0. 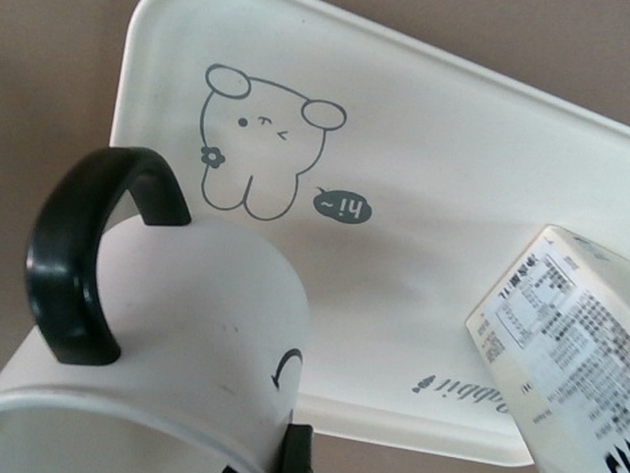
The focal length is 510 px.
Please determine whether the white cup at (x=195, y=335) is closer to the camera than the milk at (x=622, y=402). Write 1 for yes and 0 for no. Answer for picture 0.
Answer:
1
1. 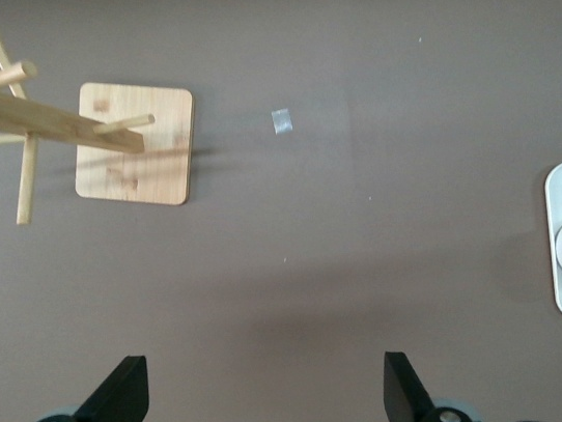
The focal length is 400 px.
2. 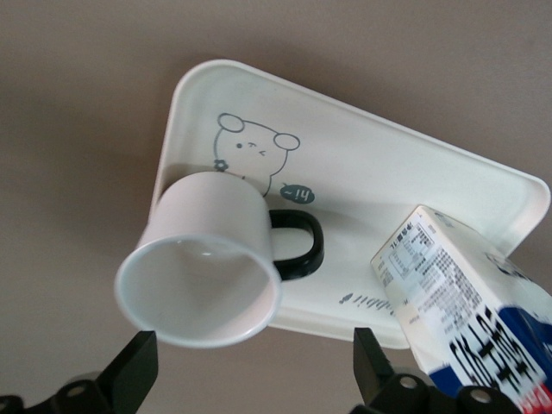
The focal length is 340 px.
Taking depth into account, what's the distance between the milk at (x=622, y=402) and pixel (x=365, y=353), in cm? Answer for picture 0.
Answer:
approximately 13 centimetres
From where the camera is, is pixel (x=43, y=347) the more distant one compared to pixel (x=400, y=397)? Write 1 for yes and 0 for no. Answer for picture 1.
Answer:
1
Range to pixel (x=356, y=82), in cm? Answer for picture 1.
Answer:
approximately 55 centimetres
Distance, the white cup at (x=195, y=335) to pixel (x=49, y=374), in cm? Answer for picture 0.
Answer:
approximately 4 centimetres
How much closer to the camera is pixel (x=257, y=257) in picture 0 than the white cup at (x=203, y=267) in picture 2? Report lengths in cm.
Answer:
10 centimetres
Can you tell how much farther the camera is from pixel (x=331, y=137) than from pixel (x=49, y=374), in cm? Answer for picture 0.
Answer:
approximately 11 centimetres
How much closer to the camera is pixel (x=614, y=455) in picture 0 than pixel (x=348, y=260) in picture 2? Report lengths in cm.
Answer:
12 centimetres
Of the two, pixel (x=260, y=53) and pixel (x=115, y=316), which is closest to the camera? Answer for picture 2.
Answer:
pixel (x=260, y=53)
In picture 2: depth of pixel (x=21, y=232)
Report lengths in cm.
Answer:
approximately 27 centimetres
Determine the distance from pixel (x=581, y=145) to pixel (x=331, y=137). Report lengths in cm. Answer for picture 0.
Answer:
approximately 11 centimetres
